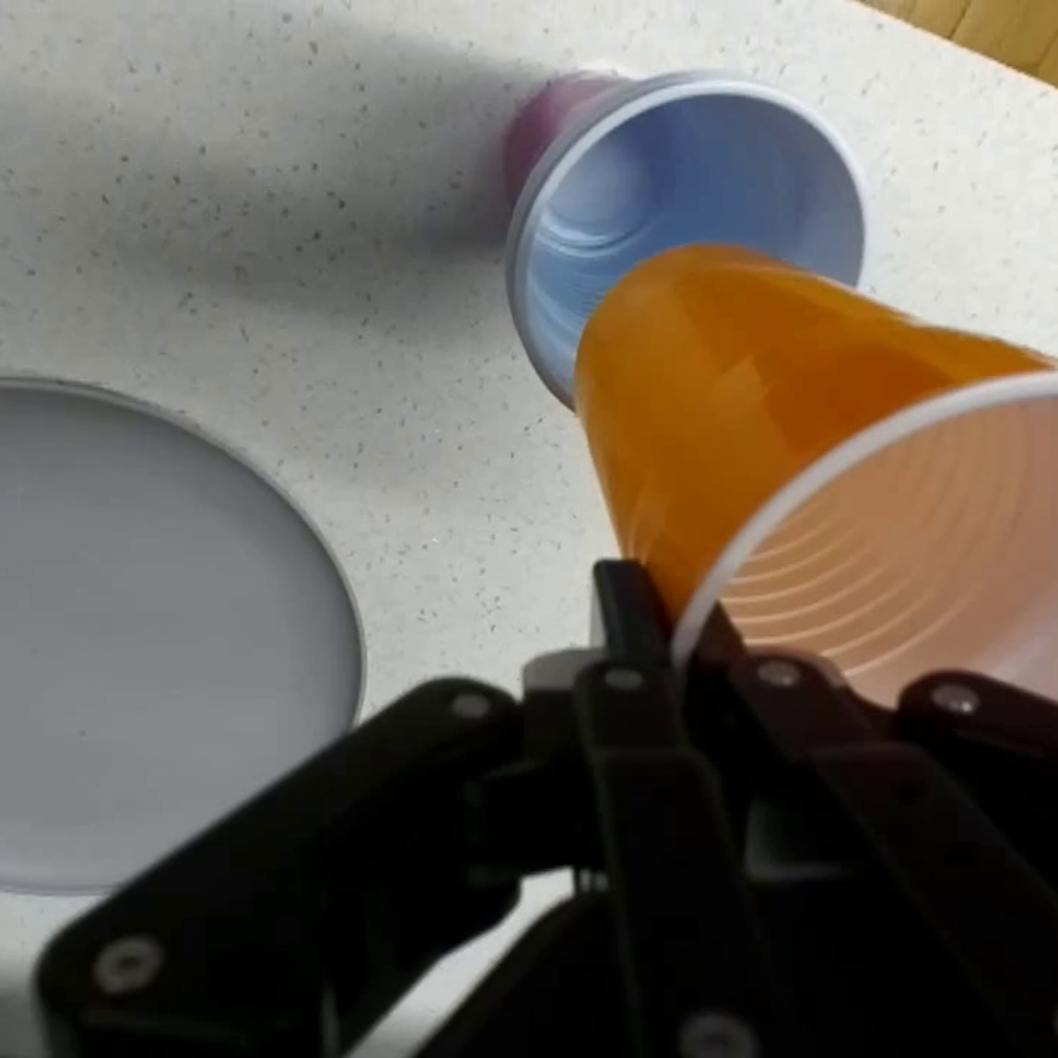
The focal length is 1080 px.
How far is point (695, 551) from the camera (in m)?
0.149
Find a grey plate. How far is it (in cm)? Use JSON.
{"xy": [33, 637], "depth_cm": 45.7}
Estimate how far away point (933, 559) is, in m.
0.212
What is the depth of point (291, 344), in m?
0.408
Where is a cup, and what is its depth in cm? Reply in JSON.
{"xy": [659, 163], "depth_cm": 36.6}
